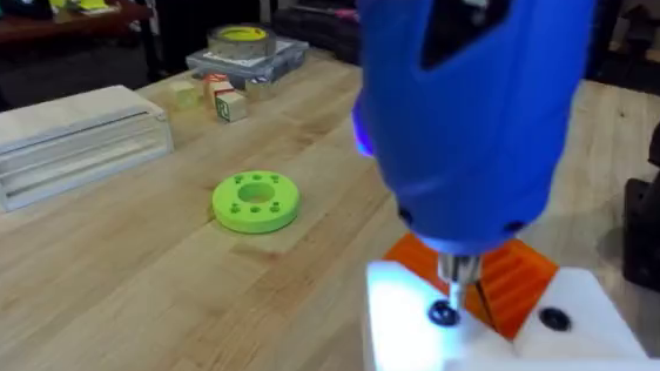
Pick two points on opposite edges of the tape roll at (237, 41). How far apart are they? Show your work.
Physical size ~ 10.8 cm
Opposite edges: (208, 42), (274, 42)
Apparent size = 274 - 208 = 66 px
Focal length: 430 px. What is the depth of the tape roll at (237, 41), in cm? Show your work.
Distance = focal length * physical size / apparent size = 430 * 10.8 / 66 = 70.4 cm
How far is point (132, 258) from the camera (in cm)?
38.1
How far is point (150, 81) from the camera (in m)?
2.711
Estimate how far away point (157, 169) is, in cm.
49.5
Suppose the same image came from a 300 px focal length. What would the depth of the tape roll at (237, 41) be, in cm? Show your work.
Distance = focal length * physical size / apparent size = 300 * 10.8 / 66 = 49.1 cm
